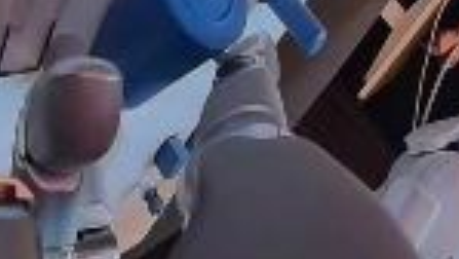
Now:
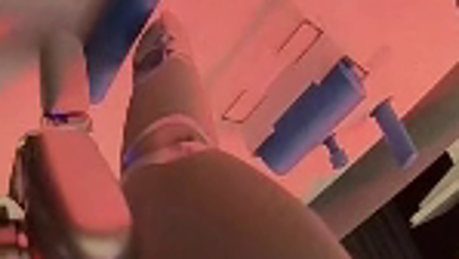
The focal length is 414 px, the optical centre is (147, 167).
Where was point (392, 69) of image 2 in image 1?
out of view
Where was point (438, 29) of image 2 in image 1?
out of view
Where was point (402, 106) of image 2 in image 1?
out of view
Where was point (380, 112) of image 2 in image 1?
out of view
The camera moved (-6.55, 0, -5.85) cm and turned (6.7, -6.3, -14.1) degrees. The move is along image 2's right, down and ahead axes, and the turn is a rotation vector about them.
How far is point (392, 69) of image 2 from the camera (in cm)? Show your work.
In image 1: out of view, so can't triangulate
Depth by eye ≈ 26.8 cm
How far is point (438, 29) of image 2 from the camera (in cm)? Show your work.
In image 1: out of view, so can't triangulate
Depth by eye ≈ 25.6 cm
